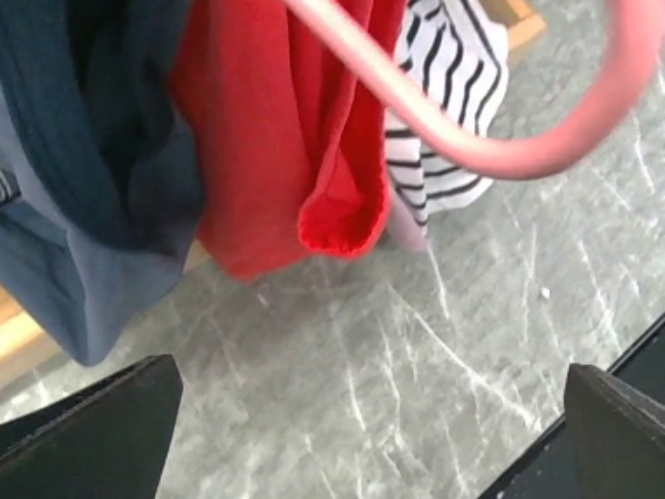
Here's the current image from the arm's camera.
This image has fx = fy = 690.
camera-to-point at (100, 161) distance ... 18.1 centimetres.
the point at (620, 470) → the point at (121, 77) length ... 18.1 centimetres.
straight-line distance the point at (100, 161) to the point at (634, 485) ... 14.5 centimetres.
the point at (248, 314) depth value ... 43.5 centimetres.
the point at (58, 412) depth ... 10.9 centimetres.
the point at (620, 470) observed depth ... 10.7 centimetres.
